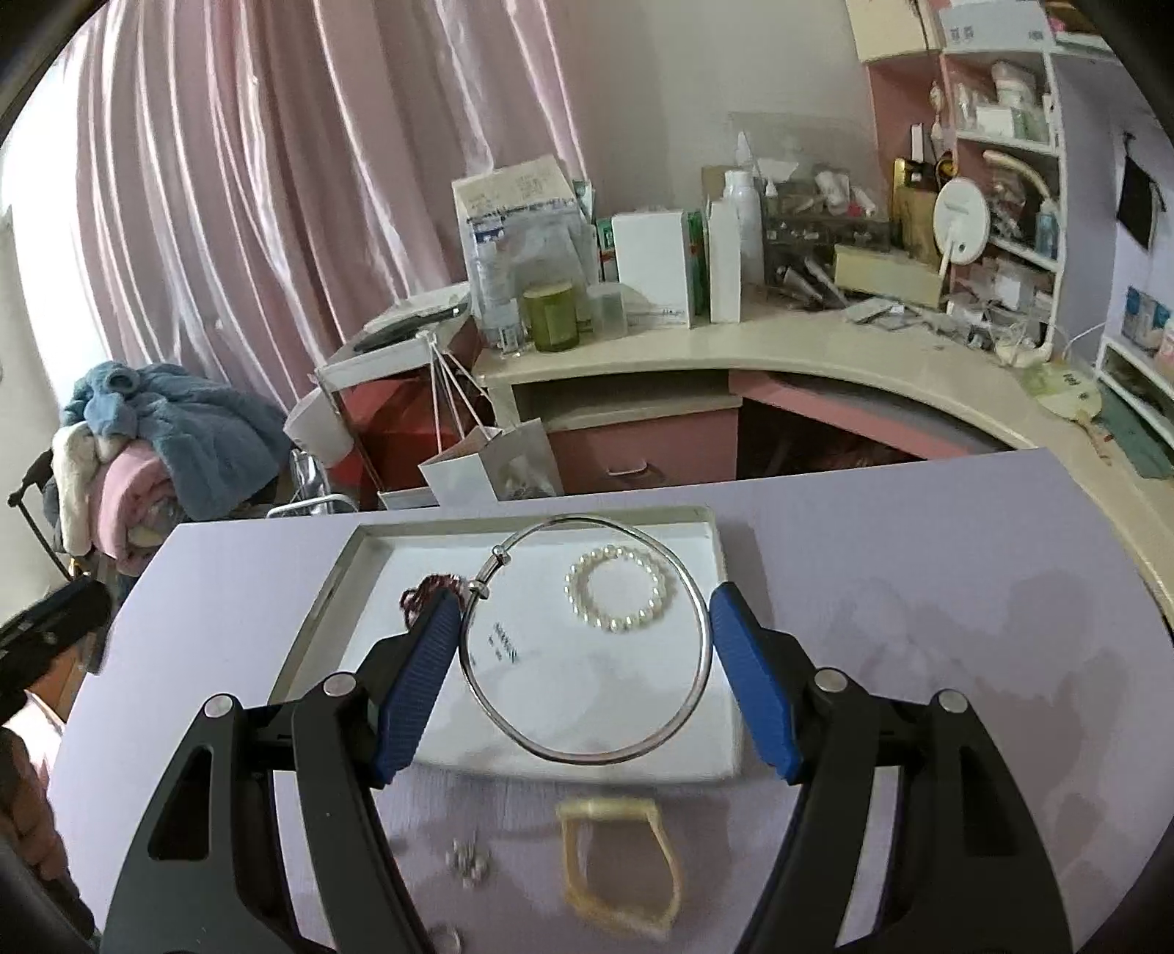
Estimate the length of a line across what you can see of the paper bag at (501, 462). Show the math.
Actual size ≈ 20.3 cm
Edges: (422, 473), (553, 456)
Size in pixels = √((553 − 422)² + (473 − 456)²) = 132 px
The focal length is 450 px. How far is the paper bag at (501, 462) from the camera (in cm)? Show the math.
Distance from the camera = focal length × actual size ÷ size in pixels = 450 × 20.3 ÷ 132 = 69.2 cm
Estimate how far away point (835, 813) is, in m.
0.044
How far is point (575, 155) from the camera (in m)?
0.715
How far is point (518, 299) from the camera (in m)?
0.644
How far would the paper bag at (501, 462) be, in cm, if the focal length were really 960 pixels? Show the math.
Distance from the camera = focal length × actual size ÷ size in pixels = 960 × 20.3 ÷ 132 = 147.6 cm
